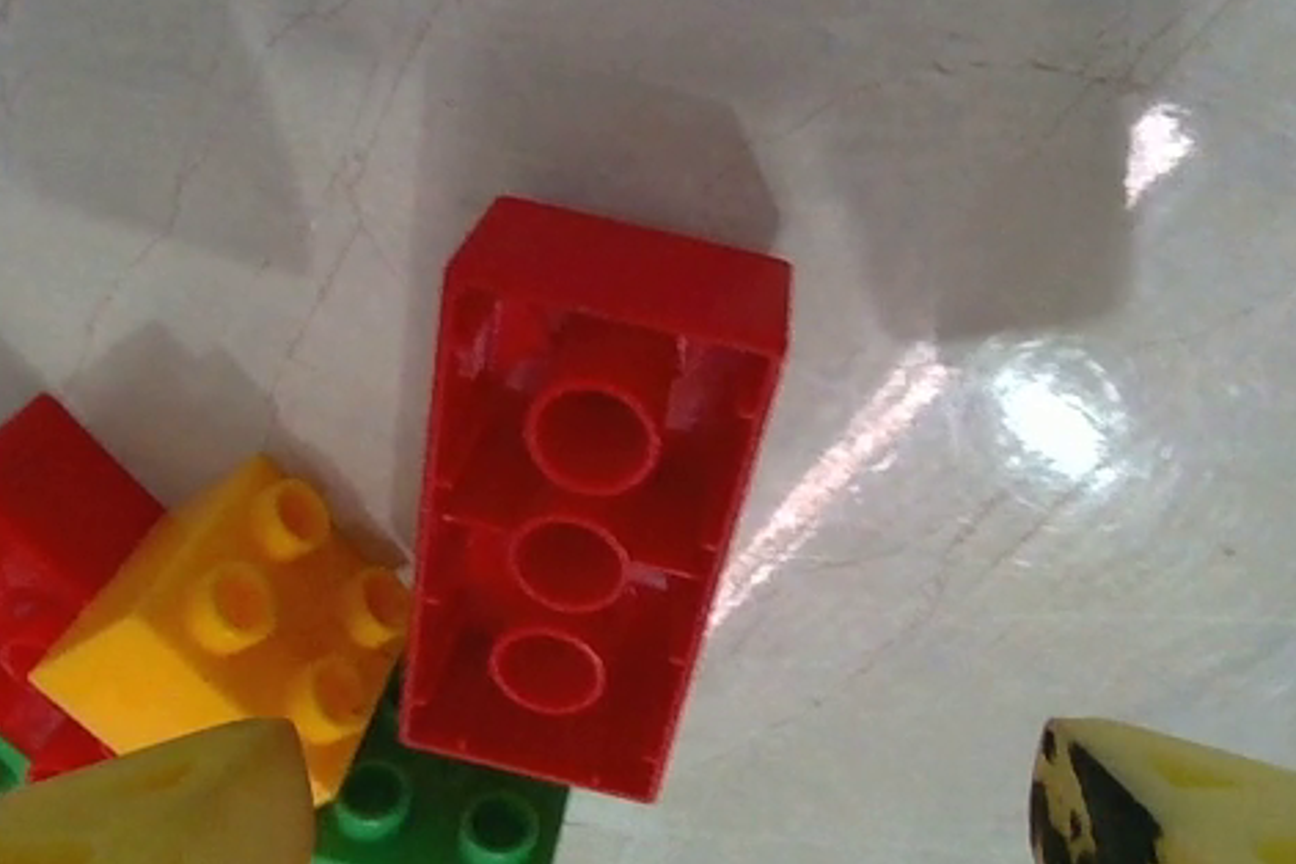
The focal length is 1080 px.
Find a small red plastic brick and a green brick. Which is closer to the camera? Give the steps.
Small red plastic brick: at (612, 350), depth ≈ 10.3 cm
Green brick: at (433, 846), depth ≈ 13.0 cm
Comparison: 10.3 < 13.0
Closer to the camera: small red plastic brick
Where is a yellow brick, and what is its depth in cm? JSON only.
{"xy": [243, 612], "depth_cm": 12.4}
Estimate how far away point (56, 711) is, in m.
0.14
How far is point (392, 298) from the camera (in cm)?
12.5
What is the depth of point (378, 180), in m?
0.12
